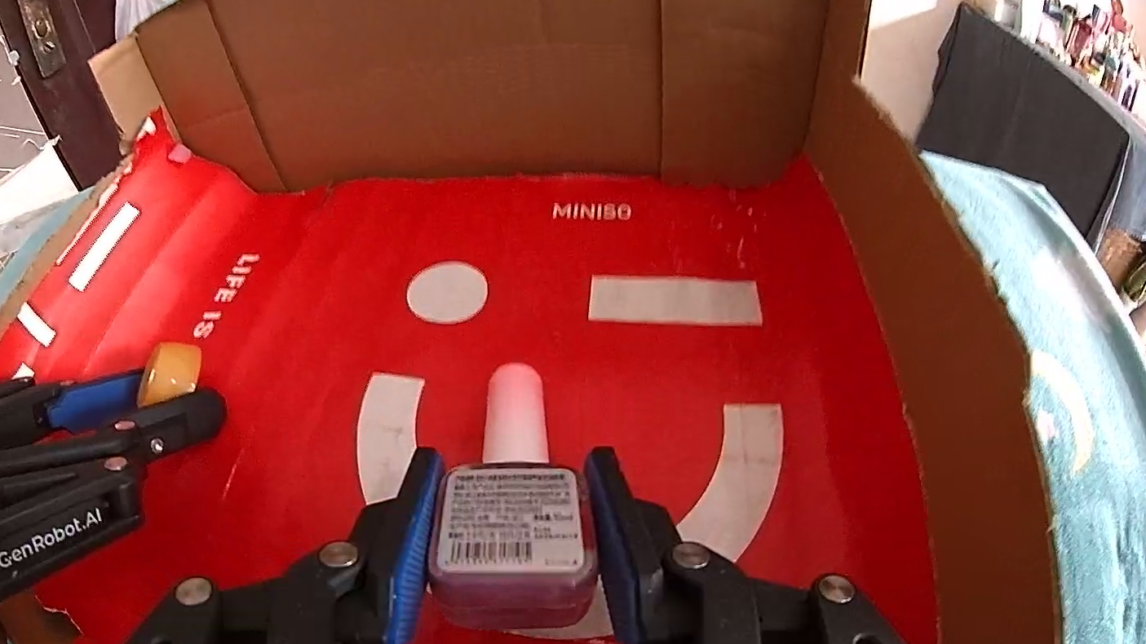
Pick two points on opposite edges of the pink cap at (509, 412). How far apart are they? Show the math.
True size ≈ 1.6 cm
Endpoints: (485, 412), (545, 412)
Apparent size = 545 - 485 = 60 px
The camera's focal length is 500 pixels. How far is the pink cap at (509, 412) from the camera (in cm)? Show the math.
Distance from the camera = focal length × true size / apparent size = 500 × 1.6 / 60 = 13.3 cm
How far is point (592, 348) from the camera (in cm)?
17.3
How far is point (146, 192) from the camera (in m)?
0.226
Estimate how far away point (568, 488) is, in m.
0.100
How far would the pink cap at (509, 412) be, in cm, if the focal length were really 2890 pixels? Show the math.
Distance from the camera = focal length × true size / apparent size = 2890 × 1.6 / 60 = 77.1 cm
